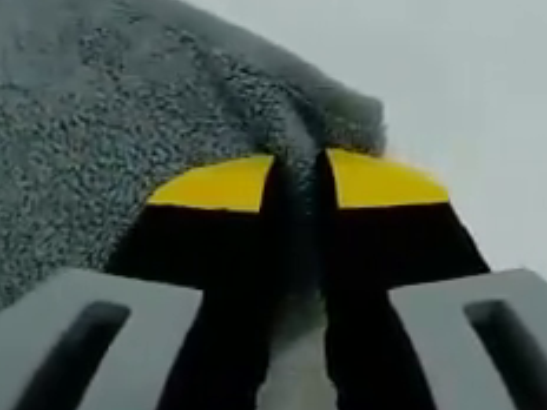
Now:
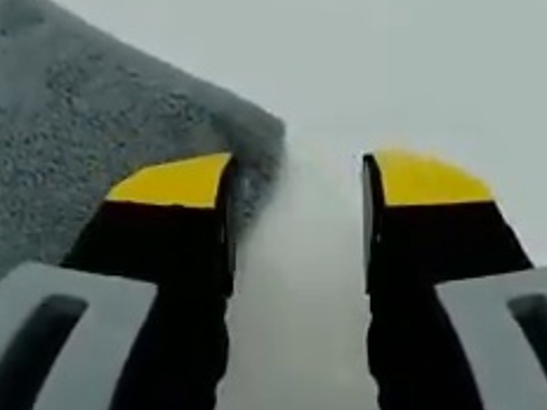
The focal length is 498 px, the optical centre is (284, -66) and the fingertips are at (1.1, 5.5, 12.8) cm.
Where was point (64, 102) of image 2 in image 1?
[100, 72]
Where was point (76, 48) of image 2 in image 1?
[107, 8]
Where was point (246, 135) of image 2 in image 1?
[333, 113]
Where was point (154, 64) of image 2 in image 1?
[214, 25]
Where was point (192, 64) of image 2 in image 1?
[256, 24]
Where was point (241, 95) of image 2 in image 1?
[316, 66]
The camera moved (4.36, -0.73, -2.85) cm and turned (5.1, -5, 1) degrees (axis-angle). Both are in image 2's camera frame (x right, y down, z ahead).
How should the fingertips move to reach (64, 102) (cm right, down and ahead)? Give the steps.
Same point in image 1: (100, 72)
Lens distortion: too large to triangulate
Depth by eye ≈ 18.1 cm
Right of the camera ≈ -9.0 cm
Down from the camera ≈ 6.9 cm
From the fingertips = (right, down, depth) - fingertips = (-9.0, 6.9, 18.1) - (1.1, 5.5, 12.8) = (-10.1, 1.4, 5.3) cm
Between the fingers? no
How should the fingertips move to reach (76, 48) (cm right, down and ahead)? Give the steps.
Same point in image 1: (107, 8)
Lens distortion: too large to triangulate
Depth by eye ≈ 20.9 cm
Right of the camera ≈ -9.5 cm
Down from the camera ≈ 5.2 cm
From the fingertips = (right, down, depth) - fingertips = (-9.5, 5.2, 20.9) - (1.1, 5.5, 12.8) = (-10.6, -0.3, 8.1) cm
Between the fingers? no
